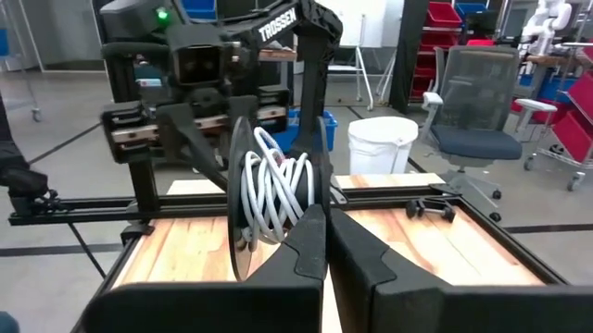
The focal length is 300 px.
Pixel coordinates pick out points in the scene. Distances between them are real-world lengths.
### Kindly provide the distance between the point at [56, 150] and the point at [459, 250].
353 centimeters.

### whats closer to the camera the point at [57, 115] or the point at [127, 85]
The point at [127, 85].

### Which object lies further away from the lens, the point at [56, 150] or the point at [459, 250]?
The point at [56, 150].

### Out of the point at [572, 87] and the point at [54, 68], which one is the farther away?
The point at [54, 68].

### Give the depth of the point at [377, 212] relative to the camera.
70 centimeters.

